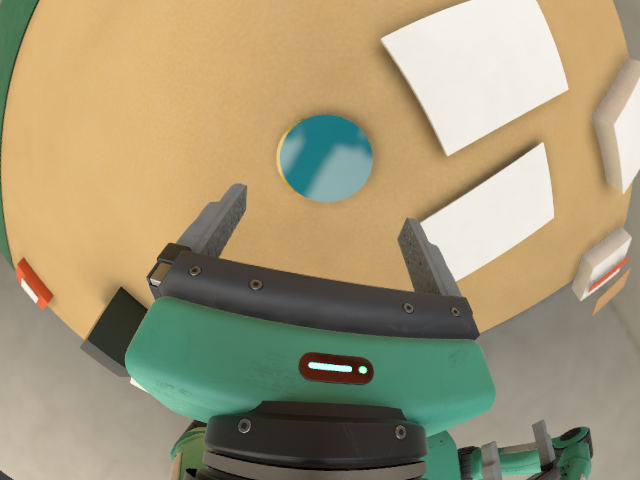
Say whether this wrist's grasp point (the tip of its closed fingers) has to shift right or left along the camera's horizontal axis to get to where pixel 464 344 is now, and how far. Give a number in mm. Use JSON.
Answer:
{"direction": "right", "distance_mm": 43}

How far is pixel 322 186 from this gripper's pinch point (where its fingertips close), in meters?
0.110

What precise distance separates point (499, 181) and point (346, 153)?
197 mm

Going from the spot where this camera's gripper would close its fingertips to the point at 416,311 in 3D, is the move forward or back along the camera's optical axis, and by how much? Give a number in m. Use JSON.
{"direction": "back", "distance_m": 0.088}

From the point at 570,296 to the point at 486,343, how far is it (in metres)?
0.960

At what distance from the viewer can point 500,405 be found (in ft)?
3.924

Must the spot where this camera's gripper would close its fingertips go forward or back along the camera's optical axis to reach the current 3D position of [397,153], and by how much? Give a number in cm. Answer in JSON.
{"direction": "forward", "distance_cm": 8.4}

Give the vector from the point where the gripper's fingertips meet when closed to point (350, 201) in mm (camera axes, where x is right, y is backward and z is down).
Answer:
(32, -123, -27)

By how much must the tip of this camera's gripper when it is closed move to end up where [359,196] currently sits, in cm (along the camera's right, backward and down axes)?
(4.2, -11.8, -3.3)

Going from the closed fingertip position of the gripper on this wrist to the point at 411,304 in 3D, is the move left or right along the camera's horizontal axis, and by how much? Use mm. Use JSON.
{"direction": "right", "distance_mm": 27}

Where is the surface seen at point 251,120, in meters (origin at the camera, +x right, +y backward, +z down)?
(-0.074, -0.232, -0.129)

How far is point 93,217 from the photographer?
314mm

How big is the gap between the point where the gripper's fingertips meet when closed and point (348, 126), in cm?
11.6

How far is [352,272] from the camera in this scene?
1.163 feet

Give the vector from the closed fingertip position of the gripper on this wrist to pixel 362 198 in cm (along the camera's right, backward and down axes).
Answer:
(4.6, -12.0, -3.1)

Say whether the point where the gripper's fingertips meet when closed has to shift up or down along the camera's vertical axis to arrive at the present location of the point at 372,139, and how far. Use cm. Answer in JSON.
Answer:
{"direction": "up", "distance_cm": 8.9}

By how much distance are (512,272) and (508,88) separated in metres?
0.324

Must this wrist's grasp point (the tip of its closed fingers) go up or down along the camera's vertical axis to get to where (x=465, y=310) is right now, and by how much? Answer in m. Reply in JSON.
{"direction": "down", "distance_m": 0.046}

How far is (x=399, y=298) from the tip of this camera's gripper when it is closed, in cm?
9.6

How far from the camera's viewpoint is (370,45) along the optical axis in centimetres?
18.1
